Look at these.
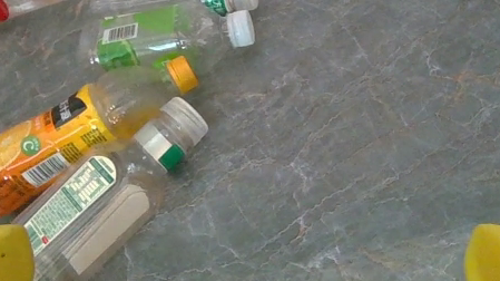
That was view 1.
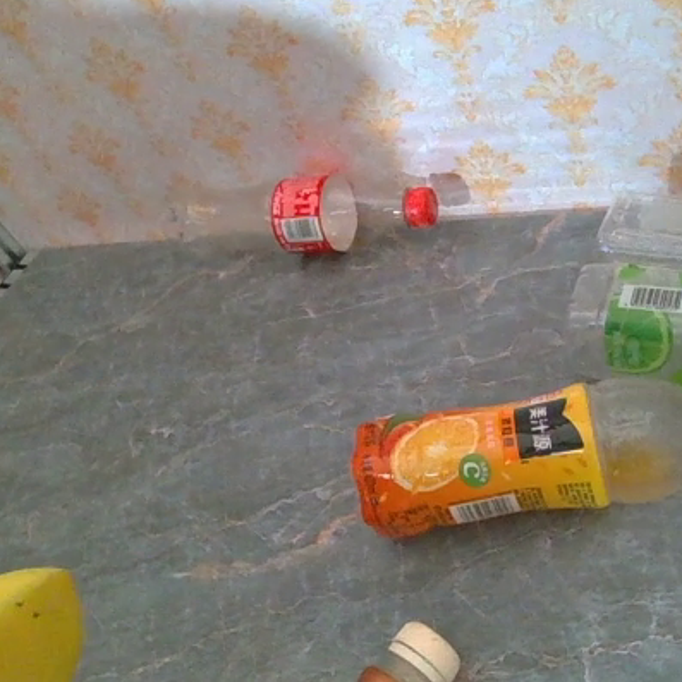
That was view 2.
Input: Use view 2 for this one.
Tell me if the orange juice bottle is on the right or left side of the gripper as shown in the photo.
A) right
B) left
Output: A) right
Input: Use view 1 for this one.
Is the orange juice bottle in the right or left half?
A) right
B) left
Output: B) left
